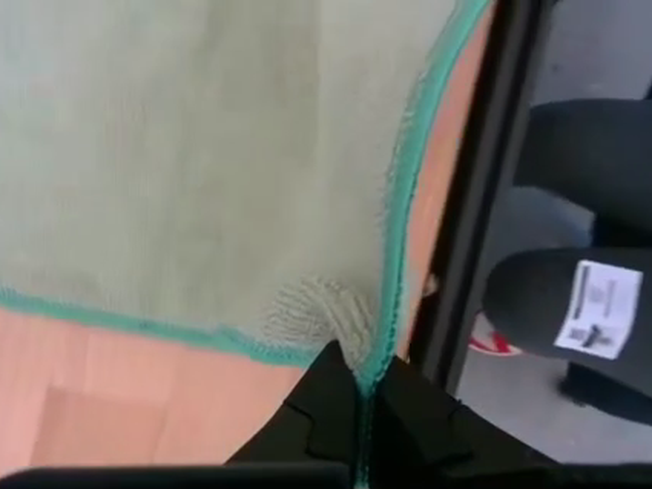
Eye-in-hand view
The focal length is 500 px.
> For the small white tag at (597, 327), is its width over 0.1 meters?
nope
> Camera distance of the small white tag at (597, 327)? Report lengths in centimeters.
about 51.7 centimeters
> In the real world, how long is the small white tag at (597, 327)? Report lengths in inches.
about 3.8 inches
